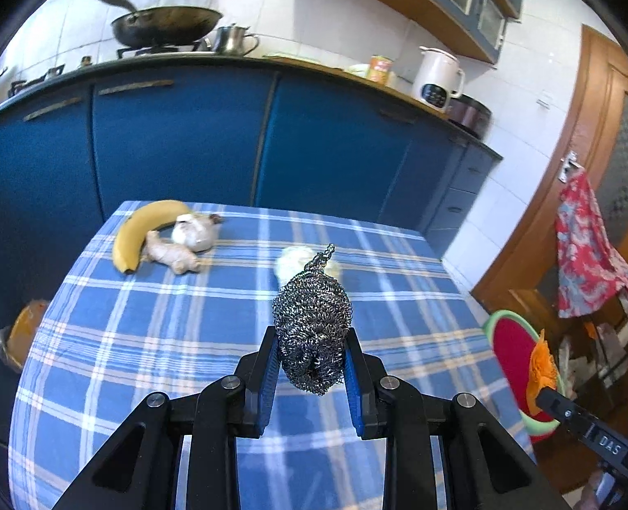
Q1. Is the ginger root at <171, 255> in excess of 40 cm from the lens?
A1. No

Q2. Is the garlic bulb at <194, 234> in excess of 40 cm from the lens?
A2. No

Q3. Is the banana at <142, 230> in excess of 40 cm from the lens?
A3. No

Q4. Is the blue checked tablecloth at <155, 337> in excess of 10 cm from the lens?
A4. Yes

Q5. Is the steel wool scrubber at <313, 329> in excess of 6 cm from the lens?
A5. Yes

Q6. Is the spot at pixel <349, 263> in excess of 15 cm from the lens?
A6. Yes

